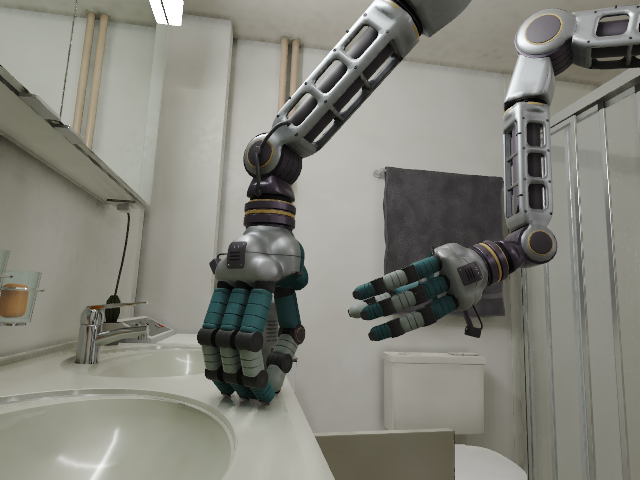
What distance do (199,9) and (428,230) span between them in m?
1.519

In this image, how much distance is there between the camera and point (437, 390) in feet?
6.361

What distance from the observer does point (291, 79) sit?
2.125m

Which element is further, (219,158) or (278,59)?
(278,59)

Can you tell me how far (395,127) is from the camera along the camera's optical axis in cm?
224.6

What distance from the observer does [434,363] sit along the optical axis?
6.399ft

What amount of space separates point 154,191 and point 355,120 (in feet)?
3.513

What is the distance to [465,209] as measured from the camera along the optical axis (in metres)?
2.148

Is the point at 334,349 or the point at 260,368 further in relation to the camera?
the point at 334,349

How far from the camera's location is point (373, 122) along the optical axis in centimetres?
223.0

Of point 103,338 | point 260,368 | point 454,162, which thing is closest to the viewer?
point 260,368

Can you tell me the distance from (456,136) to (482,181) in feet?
0.987

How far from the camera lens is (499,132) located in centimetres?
234.4

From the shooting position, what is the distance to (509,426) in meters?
2.110

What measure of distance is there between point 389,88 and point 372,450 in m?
1.958

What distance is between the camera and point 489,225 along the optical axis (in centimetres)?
215.7

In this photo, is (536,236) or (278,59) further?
(278,59)

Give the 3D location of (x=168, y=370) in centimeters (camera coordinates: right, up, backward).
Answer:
(-44.3, -38.2, -122.7)

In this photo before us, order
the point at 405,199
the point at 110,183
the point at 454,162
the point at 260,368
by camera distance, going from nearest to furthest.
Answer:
the point at 260,368 < the point at 110,183 < the point at 405,199 < the point at 454,162

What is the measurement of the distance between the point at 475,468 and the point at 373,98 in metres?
1.776

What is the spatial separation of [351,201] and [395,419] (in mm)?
1053

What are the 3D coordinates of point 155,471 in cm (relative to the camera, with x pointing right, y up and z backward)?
(-22.1, -31.1, -56.4)

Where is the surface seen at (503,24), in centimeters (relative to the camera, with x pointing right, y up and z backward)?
(87.0, 102.2, -199.0)
